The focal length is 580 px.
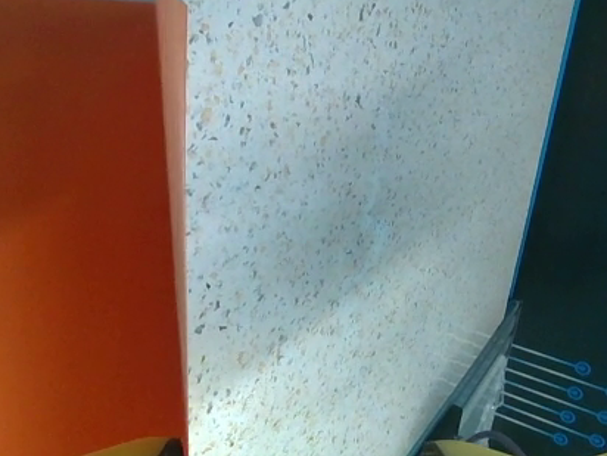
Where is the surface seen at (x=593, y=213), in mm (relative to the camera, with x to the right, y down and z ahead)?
(311, -16, 620)

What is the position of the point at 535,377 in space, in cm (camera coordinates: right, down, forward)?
(29.1, 18.7, 71.2)

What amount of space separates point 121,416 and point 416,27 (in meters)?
0.20

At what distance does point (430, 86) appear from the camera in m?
0.29

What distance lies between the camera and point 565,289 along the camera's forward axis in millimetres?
659

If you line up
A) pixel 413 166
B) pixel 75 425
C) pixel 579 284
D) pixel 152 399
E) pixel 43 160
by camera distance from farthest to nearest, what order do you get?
pixel 579 284
pixel 413 166
pixel 152 399
pixel 75 425
pixel 43 160

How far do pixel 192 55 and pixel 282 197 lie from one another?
6.6cm

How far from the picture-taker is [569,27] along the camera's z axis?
1.746 ft

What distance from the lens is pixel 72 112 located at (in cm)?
12.5

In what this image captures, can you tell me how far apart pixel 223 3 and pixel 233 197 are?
56mm

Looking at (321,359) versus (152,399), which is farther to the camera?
(321,359)

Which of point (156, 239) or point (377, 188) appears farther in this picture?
point (377, 188)

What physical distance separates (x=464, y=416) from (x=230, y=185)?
1.566 feet

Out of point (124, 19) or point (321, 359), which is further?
point (321, 359)

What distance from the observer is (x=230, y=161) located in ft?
0.57

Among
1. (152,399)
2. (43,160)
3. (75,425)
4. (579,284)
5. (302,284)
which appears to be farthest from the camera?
(579,284)

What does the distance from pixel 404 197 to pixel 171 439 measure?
0.761 ft

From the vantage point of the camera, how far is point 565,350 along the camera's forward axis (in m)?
0.68

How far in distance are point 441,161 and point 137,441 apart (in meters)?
0.28

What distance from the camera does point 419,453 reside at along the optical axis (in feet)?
1.56

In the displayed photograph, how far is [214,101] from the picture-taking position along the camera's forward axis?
0.16 m

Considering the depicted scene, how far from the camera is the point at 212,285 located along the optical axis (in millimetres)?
182

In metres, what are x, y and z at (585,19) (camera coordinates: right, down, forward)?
(0.278, -0.204, 0.575)
